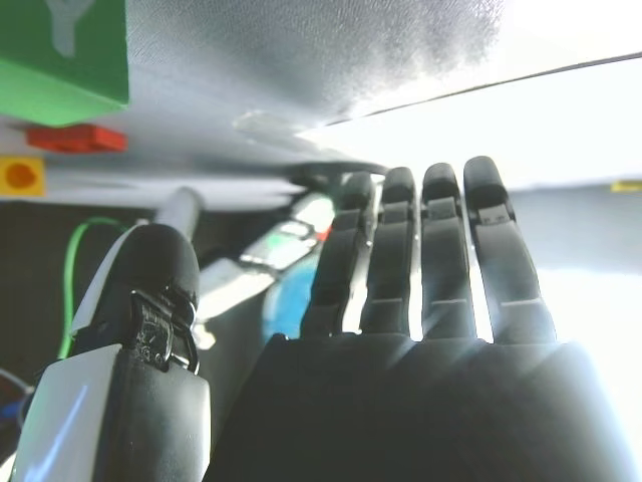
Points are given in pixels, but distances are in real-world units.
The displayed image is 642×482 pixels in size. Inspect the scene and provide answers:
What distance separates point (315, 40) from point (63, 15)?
65mm

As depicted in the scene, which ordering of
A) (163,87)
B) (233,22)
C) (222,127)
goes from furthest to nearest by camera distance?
(222,127), (163,87), (233,22)

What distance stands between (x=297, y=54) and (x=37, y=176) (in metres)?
0.279

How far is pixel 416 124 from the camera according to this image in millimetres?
193

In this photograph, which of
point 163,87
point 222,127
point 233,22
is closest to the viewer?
point 233,22

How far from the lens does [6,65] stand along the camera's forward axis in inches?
2.20

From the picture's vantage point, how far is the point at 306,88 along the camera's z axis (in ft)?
0.457

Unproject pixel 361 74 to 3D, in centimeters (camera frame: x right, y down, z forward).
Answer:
(0.9, -6.9, 12.8)

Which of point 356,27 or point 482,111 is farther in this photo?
point 482,111

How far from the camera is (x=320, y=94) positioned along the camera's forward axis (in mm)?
146

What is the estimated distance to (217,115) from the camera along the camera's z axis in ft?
0.561

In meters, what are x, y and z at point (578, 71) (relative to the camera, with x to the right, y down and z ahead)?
(0.094, -0.070, 0.126)

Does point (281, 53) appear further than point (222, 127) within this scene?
No

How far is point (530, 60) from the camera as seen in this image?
118 millimetres

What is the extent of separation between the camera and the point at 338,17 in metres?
0.091

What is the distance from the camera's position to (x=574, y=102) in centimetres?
16.0

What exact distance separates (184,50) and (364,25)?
0.194 ft

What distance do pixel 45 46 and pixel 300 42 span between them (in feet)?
0.220

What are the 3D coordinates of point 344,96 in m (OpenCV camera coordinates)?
(0.002, -0.070, 0.150)

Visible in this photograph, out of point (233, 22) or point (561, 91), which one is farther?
point (561, 91)

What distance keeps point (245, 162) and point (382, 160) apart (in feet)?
0.400

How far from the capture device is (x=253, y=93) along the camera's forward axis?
0.470ft

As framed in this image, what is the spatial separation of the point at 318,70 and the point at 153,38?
55 mm
